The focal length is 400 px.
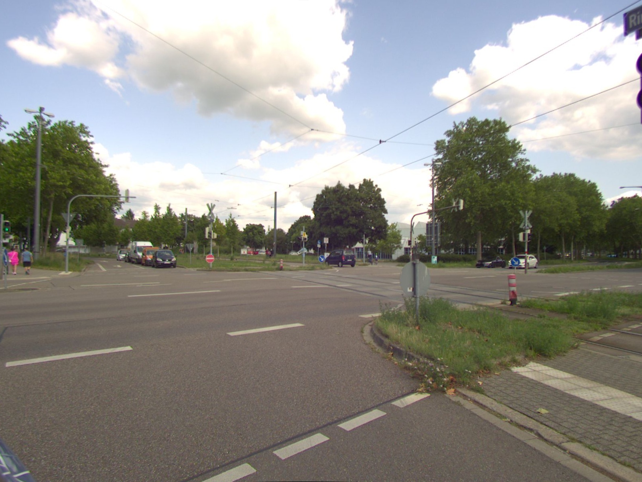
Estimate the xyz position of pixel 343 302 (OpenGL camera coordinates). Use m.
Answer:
(0.62, -1.64, -10.97)

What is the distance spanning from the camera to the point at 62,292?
13.2m

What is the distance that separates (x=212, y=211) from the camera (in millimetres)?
32304

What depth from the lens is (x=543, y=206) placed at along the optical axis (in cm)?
5746

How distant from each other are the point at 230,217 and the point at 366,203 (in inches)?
874

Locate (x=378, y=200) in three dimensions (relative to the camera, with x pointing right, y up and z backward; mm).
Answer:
(9216, 6389, -64849)

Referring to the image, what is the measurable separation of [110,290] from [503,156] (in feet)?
160

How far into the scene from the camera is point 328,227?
6246 centimetres

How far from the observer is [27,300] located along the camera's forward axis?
438 inches

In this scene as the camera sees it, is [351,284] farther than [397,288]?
Yes

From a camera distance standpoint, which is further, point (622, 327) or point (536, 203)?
point (536, 203)

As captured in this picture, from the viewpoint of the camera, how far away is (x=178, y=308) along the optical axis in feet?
32.0

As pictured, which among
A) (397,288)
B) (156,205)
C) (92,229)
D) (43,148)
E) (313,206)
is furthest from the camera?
(92,229)

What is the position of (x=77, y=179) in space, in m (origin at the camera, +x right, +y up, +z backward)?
(-22.02, 5.39, -35.38)

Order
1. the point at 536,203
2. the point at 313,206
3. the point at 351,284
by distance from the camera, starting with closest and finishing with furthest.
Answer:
the point at 351,284 → the point at 536,203 → the point at 313,206

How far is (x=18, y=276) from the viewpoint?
888 inches

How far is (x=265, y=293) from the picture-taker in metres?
13.3

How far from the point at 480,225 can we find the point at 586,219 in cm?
4125

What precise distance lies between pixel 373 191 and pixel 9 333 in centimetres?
6063

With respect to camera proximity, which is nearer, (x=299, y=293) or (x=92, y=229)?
(x=299, y=293)

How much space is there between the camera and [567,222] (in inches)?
2522

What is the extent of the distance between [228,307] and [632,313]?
30.5ft

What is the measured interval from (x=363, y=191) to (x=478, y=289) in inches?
1940
